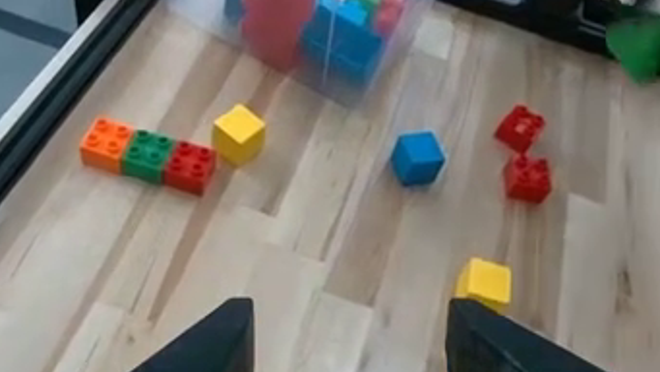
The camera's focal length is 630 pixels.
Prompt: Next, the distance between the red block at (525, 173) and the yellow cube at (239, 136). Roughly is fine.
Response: 9 inches

